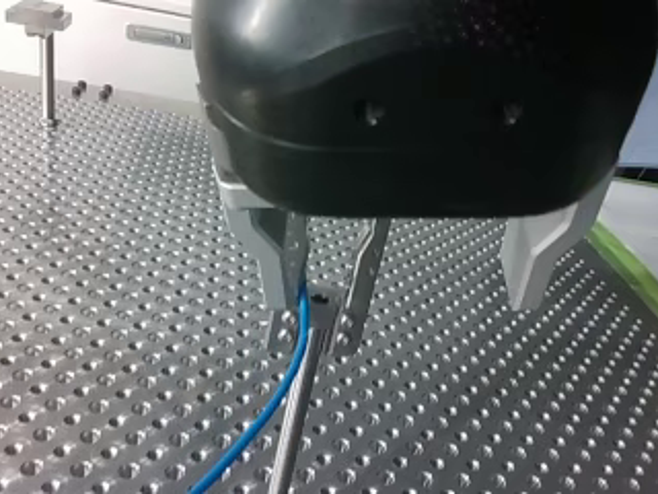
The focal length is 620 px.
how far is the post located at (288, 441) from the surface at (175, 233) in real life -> 28.8 centimeters.
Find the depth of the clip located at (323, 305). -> 20.0 centimeters.
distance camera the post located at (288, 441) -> 22.6 centimeters.
